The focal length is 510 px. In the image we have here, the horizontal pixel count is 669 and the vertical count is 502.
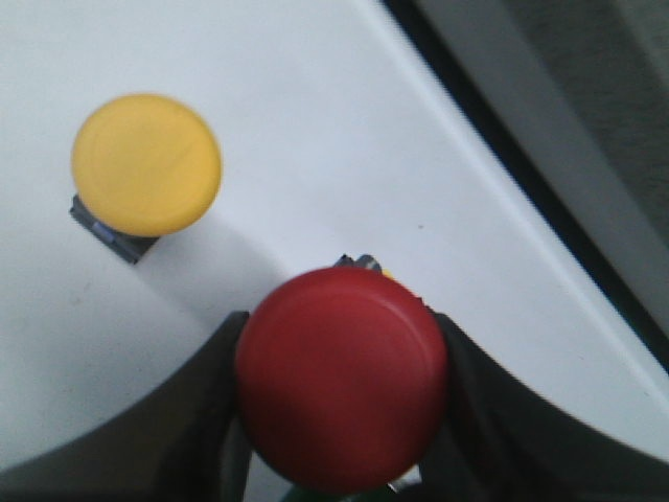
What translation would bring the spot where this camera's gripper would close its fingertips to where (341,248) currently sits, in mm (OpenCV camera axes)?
(3, -24, 127)

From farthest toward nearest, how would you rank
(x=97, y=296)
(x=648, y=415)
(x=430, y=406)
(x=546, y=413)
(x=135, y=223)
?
(x=648, y=415) → (x=97, y=296) → (x=135, y=223) → (x=430, y=406) → (x=546, y=413)

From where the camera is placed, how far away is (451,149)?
275 millimetres

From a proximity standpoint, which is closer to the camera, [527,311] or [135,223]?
[135,223]

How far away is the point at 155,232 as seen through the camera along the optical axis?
0.461ft

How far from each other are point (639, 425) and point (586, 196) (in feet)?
0.482

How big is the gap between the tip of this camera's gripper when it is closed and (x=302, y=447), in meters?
0.026

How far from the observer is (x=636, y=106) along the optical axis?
0.207 m

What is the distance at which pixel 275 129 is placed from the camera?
23.6 centimetres

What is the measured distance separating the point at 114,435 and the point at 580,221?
0.921 ft

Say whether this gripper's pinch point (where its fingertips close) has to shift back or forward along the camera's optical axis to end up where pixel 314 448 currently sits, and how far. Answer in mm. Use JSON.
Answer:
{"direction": "back", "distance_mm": 25}

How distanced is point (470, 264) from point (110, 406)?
0.592 feet

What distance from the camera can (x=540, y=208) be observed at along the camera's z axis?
0.295 metres

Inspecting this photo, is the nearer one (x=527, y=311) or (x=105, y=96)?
(x=105, y=96)

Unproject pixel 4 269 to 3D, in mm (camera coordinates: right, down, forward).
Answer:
(-118, 14, 186)

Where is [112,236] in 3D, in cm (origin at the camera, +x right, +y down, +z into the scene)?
(-7.4, 0.2, 17.3)

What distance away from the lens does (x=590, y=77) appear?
21.2 cm

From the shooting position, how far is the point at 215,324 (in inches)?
8.45

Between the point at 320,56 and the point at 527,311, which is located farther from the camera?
the point at 527,311

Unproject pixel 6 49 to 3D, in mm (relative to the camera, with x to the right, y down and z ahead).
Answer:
(-123, -67, 194)

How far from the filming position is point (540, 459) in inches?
2.34

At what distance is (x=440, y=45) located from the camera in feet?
0.885

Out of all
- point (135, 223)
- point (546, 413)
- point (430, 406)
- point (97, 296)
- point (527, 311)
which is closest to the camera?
point (546, 413)

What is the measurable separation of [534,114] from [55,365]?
235mm

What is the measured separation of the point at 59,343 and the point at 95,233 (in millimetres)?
42

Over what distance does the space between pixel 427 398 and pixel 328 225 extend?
0.502 ft

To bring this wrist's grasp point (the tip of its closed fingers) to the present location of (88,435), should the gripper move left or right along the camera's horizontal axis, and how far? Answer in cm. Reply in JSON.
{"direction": "left", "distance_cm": 3.1}
